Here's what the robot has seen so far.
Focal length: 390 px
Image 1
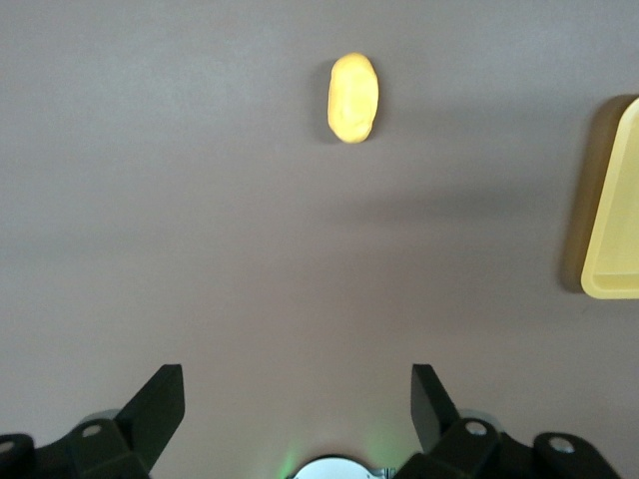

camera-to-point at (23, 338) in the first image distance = 57.4 centimetres
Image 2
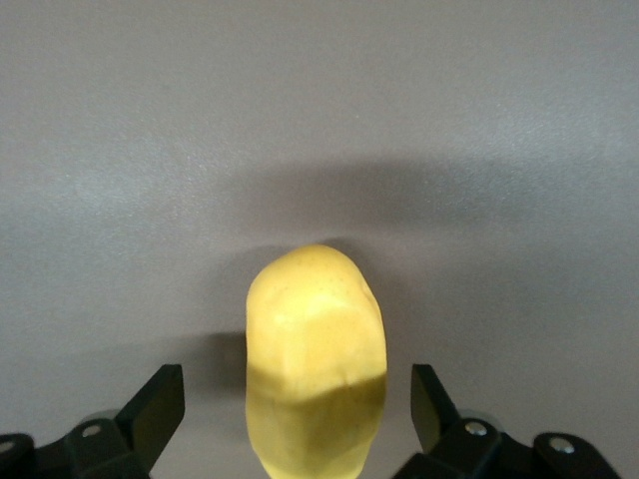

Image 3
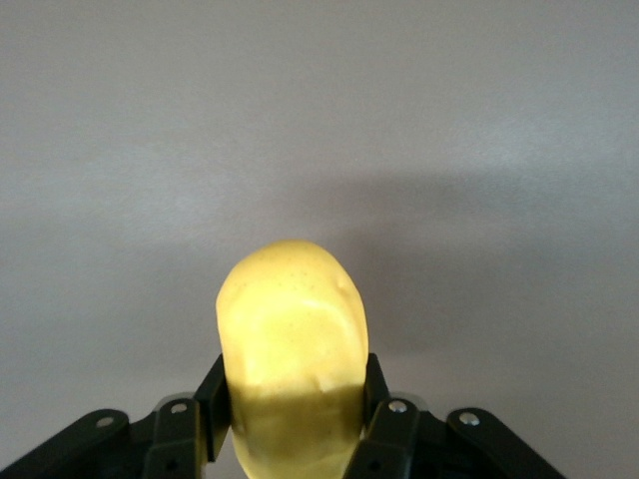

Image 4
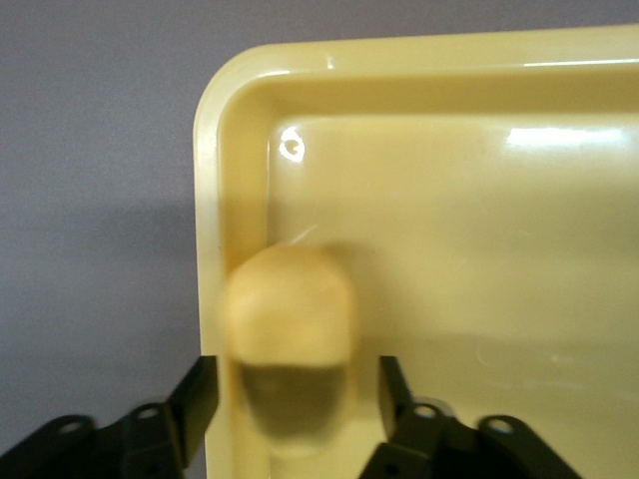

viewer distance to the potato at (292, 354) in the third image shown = 12.1 centimetres
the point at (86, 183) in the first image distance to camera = 48.7 centimetres
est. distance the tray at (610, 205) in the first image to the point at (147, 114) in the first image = 56.7 centimetres
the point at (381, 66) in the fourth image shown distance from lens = 16.0 centimetres
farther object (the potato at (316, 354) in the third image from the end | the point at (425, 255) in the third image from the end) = the point at (425, 255) in the third image from the end
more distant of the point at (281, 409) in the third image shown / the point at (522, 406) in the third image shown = the point at (522, 406) in the third image shown
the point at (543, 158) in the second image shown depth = 16.1 centimetres
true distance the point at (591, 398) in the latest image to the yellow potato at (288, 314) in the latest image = 14.6 centimetres
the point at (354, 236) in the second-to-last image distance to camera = 25.2 centimetres
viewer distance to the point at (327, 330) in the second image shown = 12.3 centimetres
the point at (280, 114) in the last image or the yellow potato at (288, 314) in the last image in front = the yellow potato at (288, 314) in the last image
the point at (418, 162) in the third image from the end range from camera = 15.9 centimetres
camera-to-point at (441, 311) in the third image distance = 25.9 centimetres
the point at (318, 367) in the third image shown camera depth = 12.2 centimetres
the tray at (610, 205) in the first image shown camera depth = 46.6 centimetres
